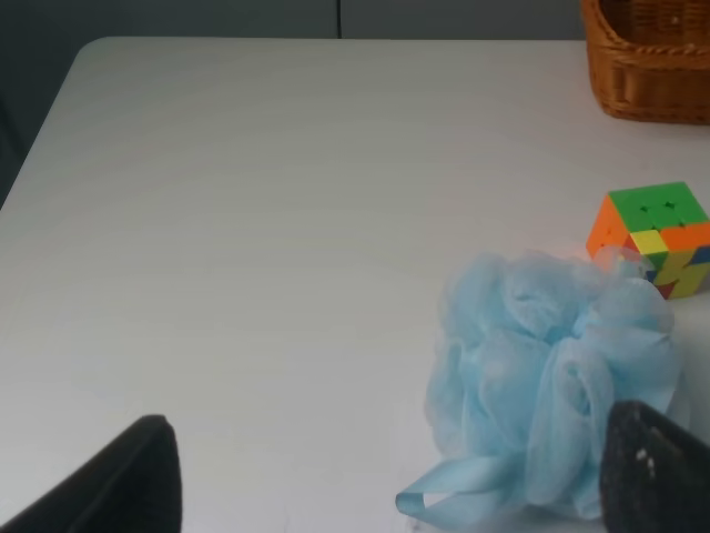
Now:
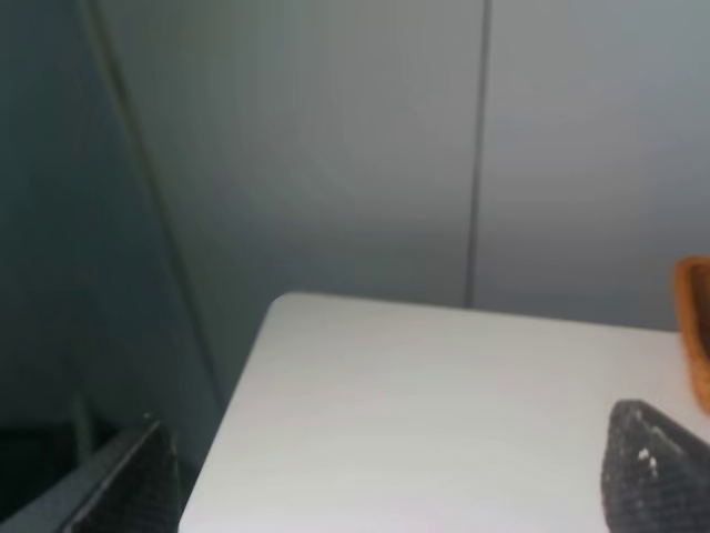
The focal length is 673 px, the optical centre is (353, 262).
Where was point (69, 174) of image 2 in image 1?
out of view
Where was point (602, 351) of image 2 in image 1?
[497, 68]
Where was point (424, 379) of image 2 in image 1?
[287, 117]
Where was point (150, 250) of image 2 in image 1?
out of view
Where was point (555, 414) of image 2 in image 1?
[446, 136]
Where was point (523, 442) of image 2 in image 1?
[410, 167]
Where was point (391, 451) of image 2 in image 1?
[250, 194]
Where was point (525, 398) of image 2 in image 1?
[410, 123]
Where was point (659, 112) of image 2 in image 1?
out of view
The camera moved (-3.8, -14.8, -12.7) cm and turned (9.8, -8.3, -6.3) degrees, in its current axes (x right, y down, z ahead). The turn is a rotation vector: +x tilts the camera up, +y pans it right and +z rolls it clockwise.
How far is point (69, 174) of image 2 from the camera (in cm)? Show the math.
Same point in image 1: out of view, so can't triangulate
Depth by eye ~ 92.6 cm
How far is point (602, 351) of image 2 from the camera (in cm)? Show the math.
Same point in image 1: (497, 68)
Lens distortion: small
With the camera's turn undone = (497, 68) rotated by (-9.8, 8.3, 6.3) degrees = (611, 204)
Shift in y = 204 - 351 = -147 px
Pixels from centre = 204 - 262 = -58 px
Depth = (focal length * move down - pixels from centre * move ahead) / shift = (673 * (-14.8) - (-58) * (-12.7)) / (-147) = (-9960.4 - 736.6) / (-147) = -10697 / (-147) = 72.8 cm
